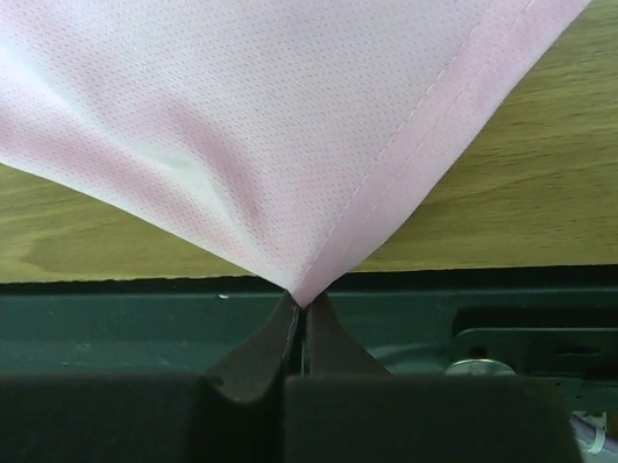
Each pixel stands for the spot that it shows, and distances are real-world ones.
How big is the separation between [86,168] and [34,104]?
22 millimetres

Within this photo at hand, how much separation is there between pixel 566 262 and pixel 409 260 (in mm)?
51

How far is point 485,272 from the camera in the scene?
16.1 centimetres

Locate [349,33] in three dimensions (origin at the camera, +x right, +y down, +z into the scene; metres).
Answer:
(0.009, -0.045, 0.104)

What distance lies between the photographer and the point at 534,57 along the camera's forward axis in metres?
0.10

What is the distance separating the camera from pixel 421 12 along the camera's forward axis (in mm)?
98

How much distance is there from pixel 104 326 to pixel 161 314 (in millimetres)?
41

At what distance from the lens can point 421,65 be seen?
0.349ft

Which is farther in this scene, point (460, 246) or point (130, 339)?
point (130, 339)

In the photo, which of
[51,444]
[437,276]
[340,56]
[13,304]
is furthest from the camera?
[13,304]

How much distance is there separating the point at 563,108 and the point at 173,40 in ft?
0.32

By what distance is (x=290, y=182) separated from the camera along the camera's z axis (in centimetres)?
13.4

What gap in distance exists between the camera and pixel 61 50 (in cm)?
11.8

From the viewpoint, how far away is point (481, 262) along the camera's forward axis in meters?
0.15

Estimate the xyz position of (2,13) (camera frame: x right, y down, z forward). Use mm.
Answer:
(-75, -53, 114)

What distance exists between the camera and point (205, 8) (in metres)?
0.11

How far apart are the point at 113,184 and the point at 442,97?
0.10m

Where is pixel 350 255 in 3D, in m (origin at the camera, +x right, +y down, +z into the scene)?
(0.013, 0.008, 0.146)

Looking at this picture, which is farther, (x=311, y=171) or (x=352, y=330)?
(x=352, y=330)

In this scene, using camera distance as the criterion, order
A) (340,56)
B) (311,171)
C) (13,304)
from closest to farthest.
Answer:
1. (340,56)
2. (311,171)
3. (13,304)

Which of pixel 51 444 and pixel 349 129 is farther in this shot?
pixel 349 129

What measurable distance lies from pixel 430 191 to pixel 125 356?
8.01 inches

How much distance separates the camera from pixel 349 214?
0.445ft
